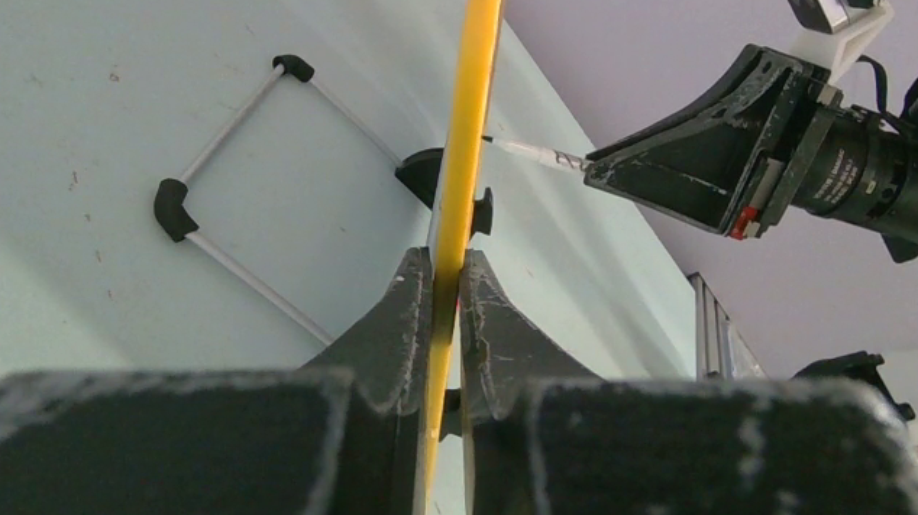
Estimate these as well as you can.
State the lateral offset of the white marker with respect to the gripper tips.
The left-right offset of the white marker with respect to the end effector is 2.8 in right.

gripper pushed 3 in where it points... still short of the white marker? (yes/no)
yes

